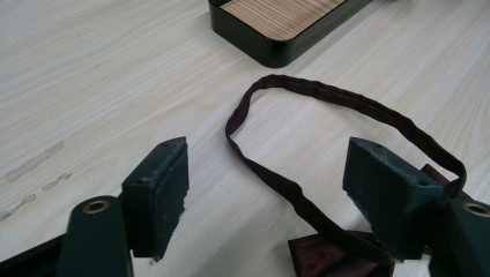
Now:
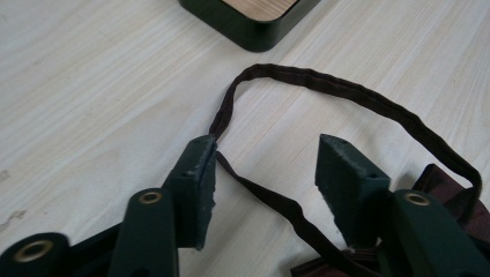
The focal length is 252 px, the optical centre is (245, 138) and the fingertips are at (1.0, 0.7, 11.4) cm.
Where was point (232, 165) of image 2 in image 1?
[245, 153]
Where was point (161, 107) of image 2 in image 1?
[189, 105]
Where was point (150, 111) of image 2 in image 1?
[180, 107]
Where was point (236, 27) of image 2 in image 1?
[257, 47]
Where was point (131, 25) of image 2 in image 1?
[172, 43]
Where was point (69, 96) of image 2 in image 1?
[117, 91]
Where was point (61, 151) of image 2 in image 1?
[105, 132]
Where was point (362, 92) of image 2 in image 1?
[362, 101]
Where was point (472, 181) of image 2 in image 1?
[458, 174]
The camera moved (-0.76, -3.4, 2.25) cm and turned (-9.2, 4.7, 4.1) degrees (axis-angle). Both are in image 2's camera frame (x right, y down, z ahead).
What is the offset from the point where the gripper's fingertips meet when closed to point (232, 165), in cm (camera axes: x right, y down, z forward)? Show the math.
Match in image 1: (245, 153)
Lens distortion: small
Without the rotation = (245, 153) rotated by (9.2, -4.7, -4.1) degrees = (224, 113)
Shift in y = 113 - 165 = -52 px
Pixels from centre = 113 - 138 = -25 px
Depth = (focal length * move down - pixels from centre * move ahead) / shift = (252 * (-3.4) - (-25) * 2.25) / (-52) = (-856.8 - (-56.25)) / (-52) = -800.55 / (-52) = 15.4 cm
Right of the camera = (x - centre x) * depth / focal length = (232 - 245) * 15.4 / 252 = -0.8 cm
Down from the camera = (y - centre y) * depth / focal length = (165 - 138) * 15.4 / 252 = 1.7 cm
From the fingertips = (right, down, depth) - fingertips = (-0.8, 1.7, 15.4) - (1.0, 0.7, 11.4) = (-1.8, 1.0, 4.0) cm
Would closing now pinch that exact spot? no
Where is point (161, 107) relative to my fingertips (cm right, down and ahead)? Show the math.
Match in image 1: (189, 105)
Lens distortion: small
Without the rotation = (189, 105) rotated by (9.2, -4.7, -4.1) degrees = (161, 67)
Shift in y = 67 - 107 = -40 px
Pixels from centre = 67 - 138 = -71 px
Depth = (focal length * move down - pixels from centre * move ahead) / shift = (252 * (-3.4) - (-71) * 2.25) / (-40) = (-856.8 - (-159.75)) / (-40) = -697.05 / (-40) = 17.4 cm
Right of the camera = (x - centre x) * depth / focal length = (161 - 245) * 17.4 / 252 = -5.8 cm
Down from the camera = (y - centre y) * depth / focal length = (107 - 138) * 17.4 / 252 = -2.1 cm
From the fingertips = (right, down, depth) - fingertips = (-5.8, -2.1, 17.4) - (1.0, 0.7, 11.4) = (-6.8, -2.8, 6.0) cm
Would closing now pinch that exact spot? no
